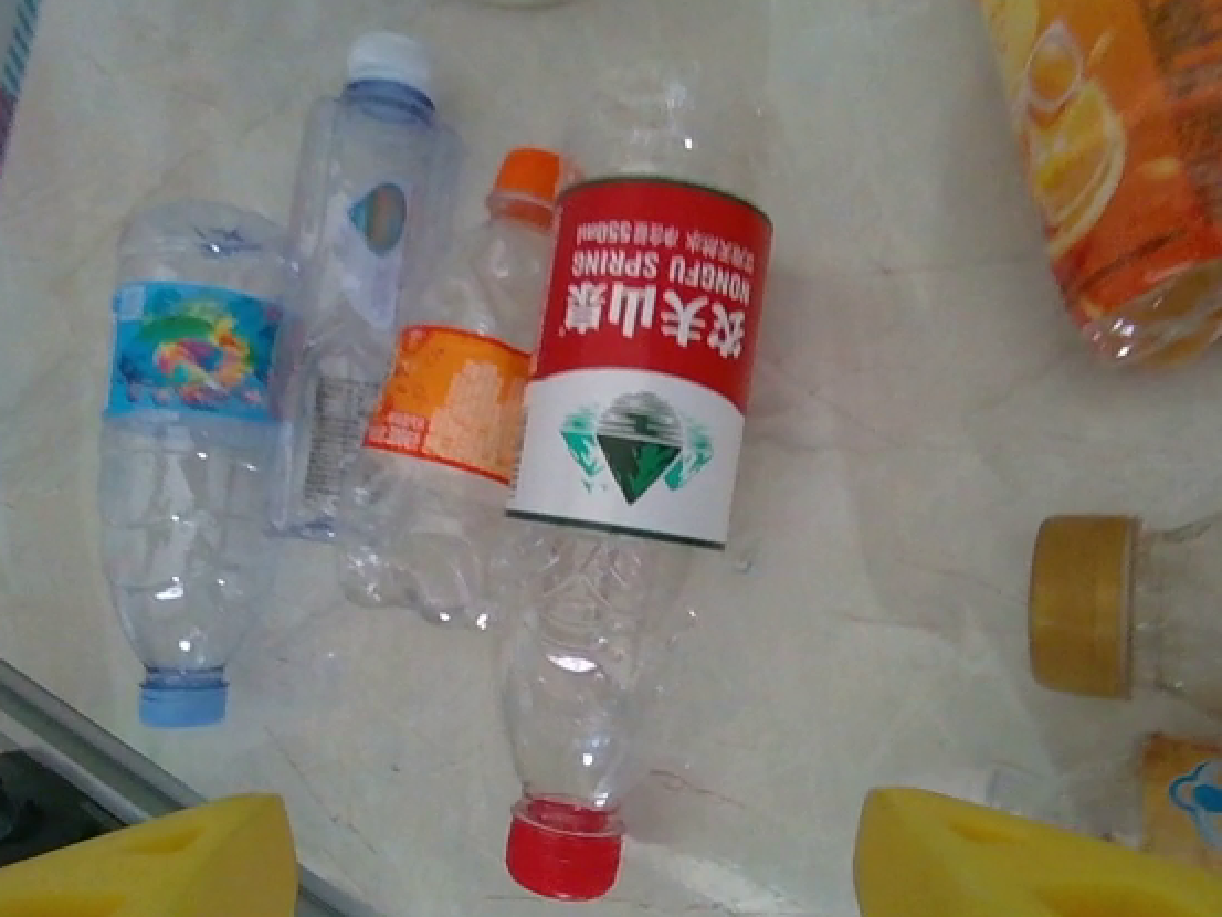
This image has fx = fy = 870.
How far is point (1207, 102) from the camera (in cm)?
16.0
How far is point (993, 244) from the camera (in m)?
0.234
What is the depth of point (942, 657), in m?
0.230
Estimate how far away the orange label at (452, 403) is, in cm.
25.9
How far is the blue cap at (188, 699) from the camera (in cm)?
31.4
